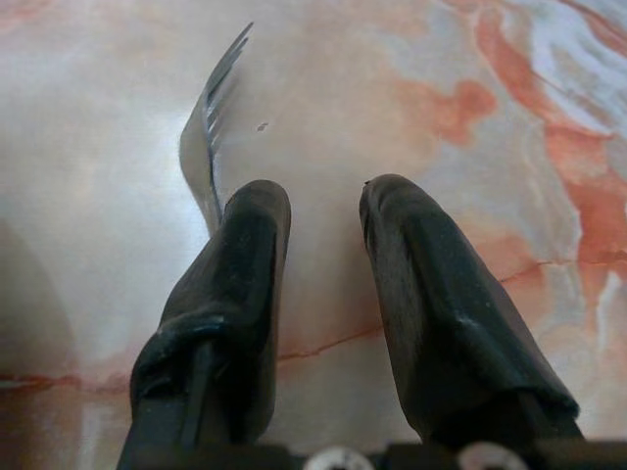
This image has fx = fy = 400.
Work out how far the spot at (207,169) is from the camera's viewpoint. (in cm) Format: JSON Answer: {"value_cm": 12}
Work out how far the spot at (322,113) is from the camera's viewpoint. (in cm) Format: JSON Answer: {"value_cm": 14}
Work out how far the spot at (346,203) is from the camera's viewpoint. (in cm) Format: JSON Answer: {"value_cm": 13}
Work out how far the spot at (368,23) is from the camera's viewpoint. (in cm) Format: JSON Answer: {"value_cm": 17}
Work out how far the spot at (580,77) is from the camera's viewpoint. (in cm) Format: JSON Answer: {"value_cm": 20}
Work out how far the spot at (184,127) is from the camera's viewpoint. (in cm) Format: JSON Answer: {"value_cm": 13}
